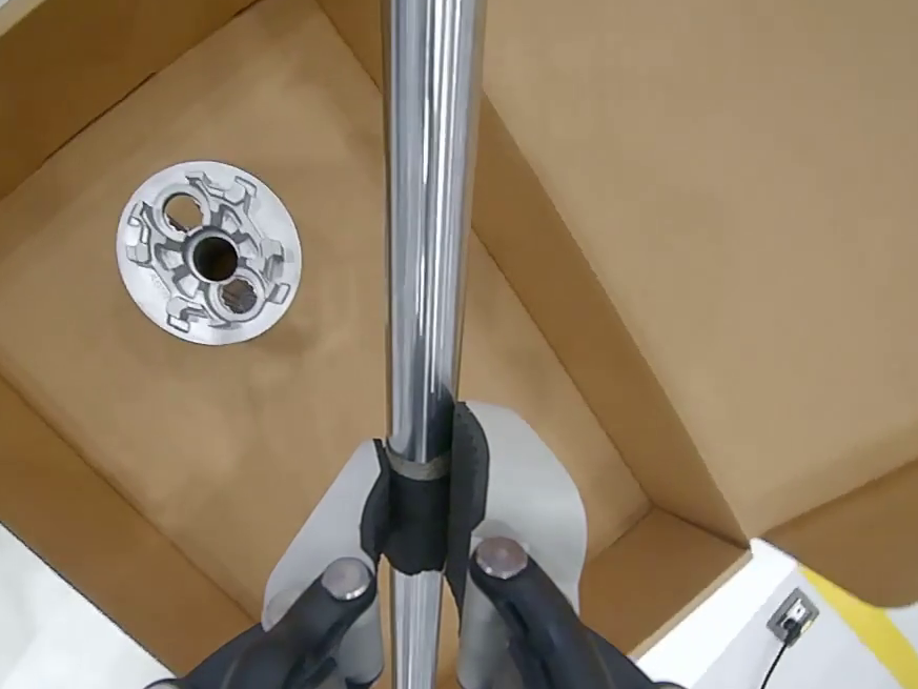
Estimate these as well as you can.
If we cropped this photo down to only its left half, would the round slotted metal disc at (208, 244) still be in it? Yes.
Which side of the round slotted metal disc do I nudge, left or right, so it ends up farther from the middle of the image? Right.
